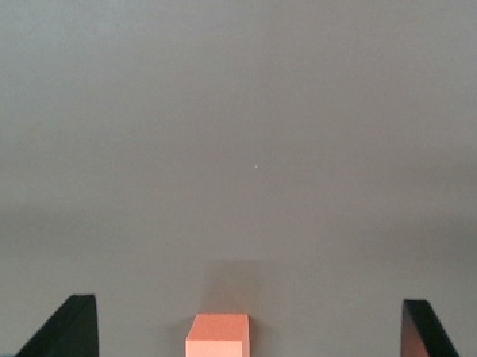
To come in line with the gripper, the orange block at pixel (x=218, y=340) has to travel across the image to the right.
best vertical move in the frame to get away from the orange block at pixel (x=218, y=340): up
